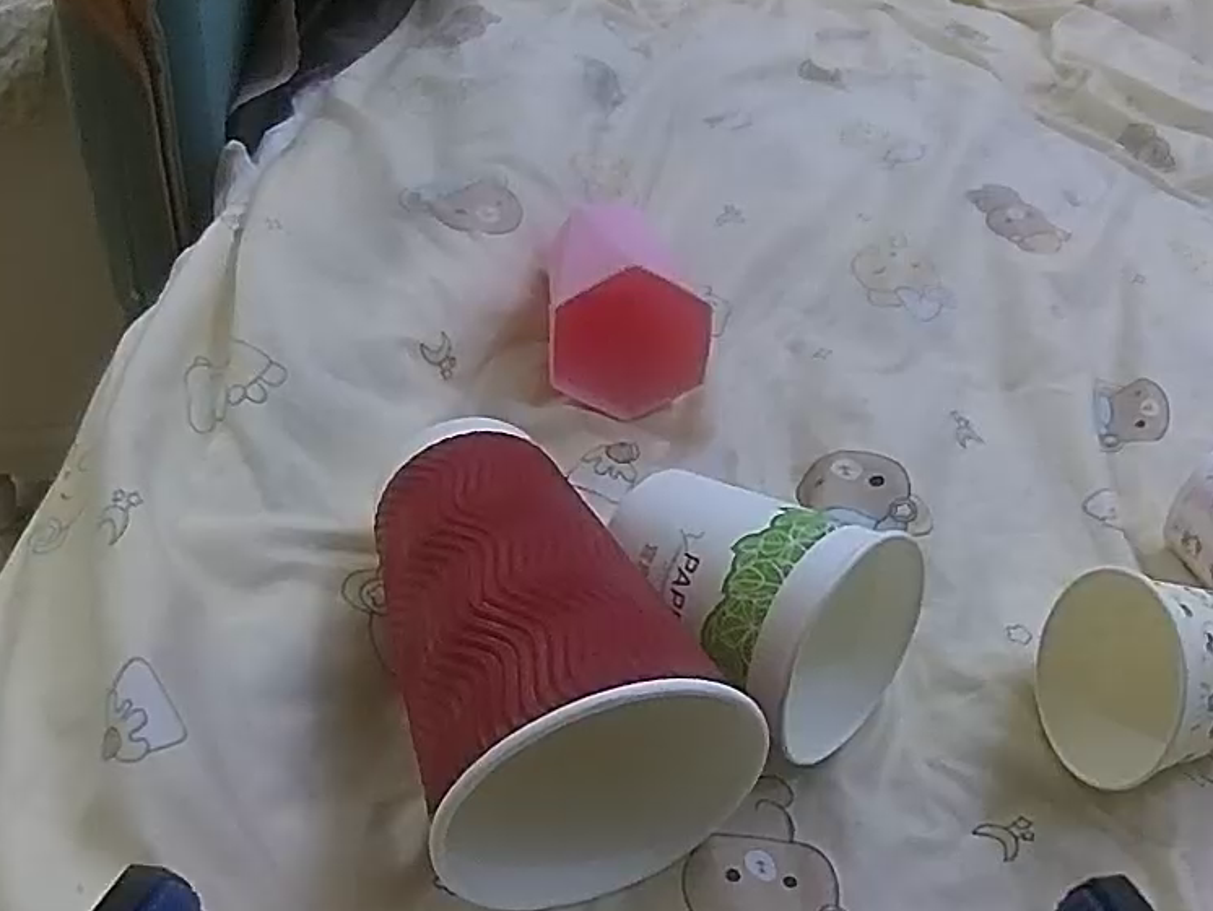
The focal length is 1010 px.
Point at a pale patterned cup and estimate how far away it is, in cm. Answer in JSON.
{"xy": [1155, 675], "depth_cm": 27.1}
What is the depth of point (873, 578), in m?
0.267
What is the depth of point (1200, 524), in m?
0.342
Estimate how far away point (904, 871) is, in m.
0.273
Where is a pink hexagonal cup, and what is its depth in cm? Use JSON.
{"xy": [621, 316], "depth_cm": 36.9}
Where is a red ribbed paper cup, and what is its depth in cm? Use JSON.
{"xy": [578, 734], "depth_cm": 21.4}
